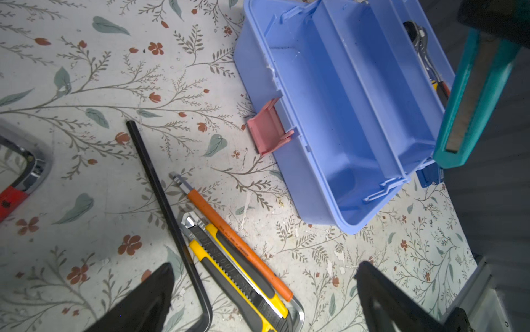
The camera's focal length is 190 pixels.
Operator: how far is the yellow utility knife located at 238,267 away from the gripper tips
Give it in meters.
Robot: ~0.109 m
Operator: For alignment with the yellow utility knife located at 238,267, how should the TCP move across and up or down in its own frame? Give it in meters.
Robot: 0.026 m to the left; 0.083 m down
